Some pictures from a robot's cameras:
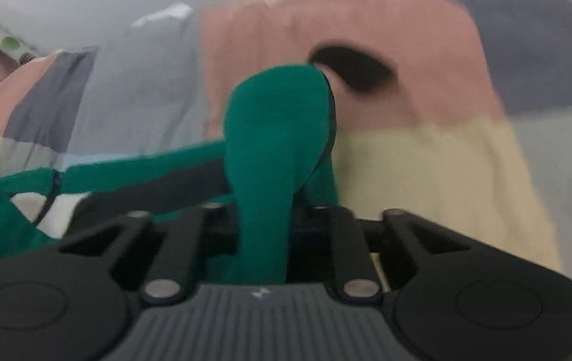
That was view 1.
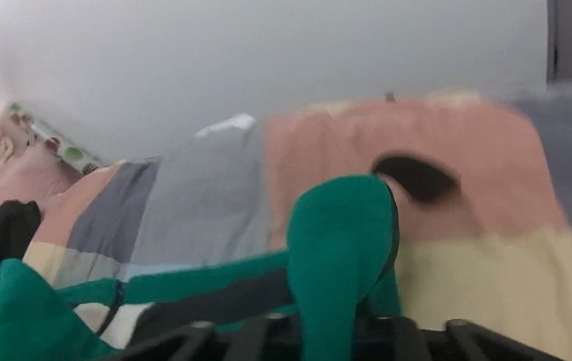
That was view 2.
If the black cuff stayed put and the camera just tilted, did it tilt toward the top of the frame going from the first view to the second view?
yes
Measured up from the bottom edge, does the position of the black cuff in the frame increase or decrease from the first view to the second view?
decrease
